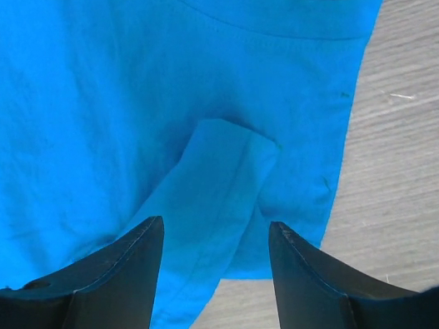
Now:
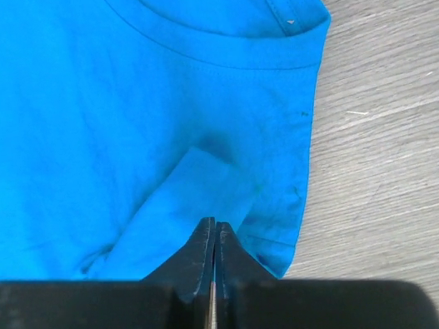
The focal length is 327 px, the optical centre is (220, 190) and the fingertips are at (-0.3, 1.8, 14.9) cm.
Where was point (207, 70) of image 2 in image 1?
[234, 35]
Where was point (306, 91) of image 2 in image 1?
[349, 67]
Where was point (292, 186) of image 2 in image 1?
[322, 176]
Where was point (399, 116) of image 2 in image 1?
out of view
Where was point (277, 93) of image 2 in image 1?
[316, 68]
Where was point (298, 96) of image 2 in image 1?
[340, 72]
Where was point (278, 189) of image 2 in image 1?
[306, 180]
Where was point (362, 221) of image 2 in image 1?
[392, 217]
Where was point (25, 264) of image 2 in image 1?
[8, 253]
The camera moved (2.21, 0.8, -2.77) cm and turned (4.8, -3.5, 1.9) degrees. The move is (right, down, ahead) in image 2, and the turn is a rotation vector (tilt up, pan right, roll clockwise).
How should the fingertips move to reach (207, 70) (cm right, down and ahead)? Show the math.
In image 1: (234, 35)
Lens distortion: small
Without the rotation = (234, 35) rotated by (-4.8, 3.5, -1.9) degrees = (249, 66)
Parallax in x = 249 - 207 = 42 px
Pixels from centre = 249 - 220 = 29 px
Depth = (focal length * move right - pixels from centre * move ahead) / parallax = (327 * 2.21 - 29 * (-2.77)) / 42 = (722.67 - (-80.33)) / 42 = 803 / 42 = 19.1 cm
Right of the camera = (x - centre x) * depth / focal length = (207 - 220) * 19.1 / 327 = -0.8 cm
Down from the camera = (y - centre y) * depth / focal length = (70 - 190) * 19.1 / 327 = -7.0 cm
From the fingertips = (right, down, depth) - fingertips = (-0.8, -7.0, 19.1) - (-0.3, 1.8, 14.9) = (-0.5, -8.8, 4.2) cm
Would the fingertips close on that exact spot? no
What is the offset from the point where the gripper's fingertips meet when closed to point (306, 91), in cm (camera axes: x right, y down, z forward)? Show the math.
In image 1: (349, 67)
Lens distortion: small
Without the rotation = (349, 67) rotated by (-4.8, 3.5, -1.9) degrees = (365, 90)
Parallax in x = 365 - 306 = 59 px
Pixels from centre = 365 - 220 = 145 px
Depth = (focal length * move right - pixels from centre * move ahead) / parallax = (327 * 2.21 - 145 * (-2.77)) / 59 = (722.67 - (-401.65)) / 59 = 1124.32 / 59 = 19.1 cm
Right of the camera = (x - centre x) * depth / focal length = (306 - 220) * 19.1 / 327 = 5.0 cm
Down from the camera = (y - centre y) * depth / focal length = (91 - 190) * 19.1 / 327 = -5.8 cm
From the fingertips = (right, down, depth) - fingertips = (5.0, -5.8, 19.1) - (-0.3, 1.8, 14.9) = (5.3, -7.6, 4.2) cm
Would the fingertips close on that exact spot? no
